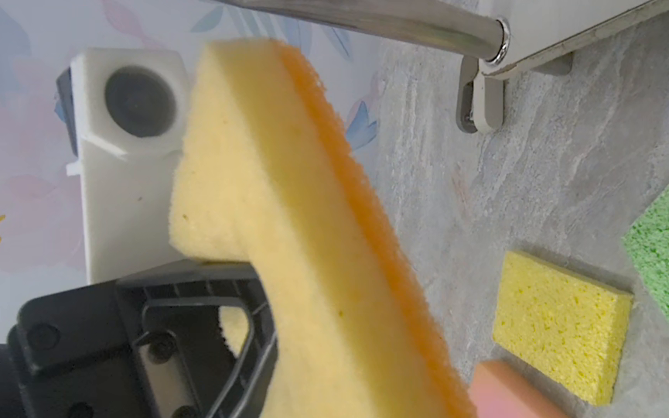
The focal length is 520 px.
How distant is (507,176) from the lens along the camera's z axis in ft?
1.453

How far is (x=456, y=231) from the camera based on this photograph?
1.685 ft

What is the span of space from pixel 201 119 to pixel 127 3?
23.20 inches

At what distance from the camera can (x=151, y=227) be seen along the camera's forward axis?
211mm

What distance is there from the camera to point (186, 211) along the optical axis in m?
0.146

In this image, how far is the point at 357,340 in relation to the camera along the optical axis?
0.292 feet

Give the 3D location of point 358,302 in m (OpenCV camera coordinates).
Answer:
(0.005, 0.016, 0.092)

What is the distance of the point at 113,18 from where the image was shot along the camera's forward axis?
64.7 cm

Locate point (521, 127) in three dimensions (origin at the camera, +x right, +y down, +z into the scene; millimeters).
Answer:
(159, -65, 428)

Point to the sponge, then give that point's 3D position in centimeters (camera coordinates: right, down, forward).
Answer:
(344,304), at (0.2, 1.6, 9.2)

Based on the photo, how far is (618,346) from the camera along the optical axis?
12.24 inches

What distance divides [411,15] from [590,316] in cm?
21.8

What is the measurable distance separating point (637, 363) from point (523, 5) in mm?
234

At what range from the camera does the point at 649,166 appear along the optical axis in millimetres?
305

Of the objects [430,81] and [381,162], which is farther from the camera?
[381,162]

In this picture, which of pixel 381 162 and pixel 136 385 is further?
pixel 381 162

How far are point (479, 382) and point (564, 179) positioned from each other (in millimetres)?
173

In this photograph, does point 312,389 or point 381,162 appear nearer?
point 312,389
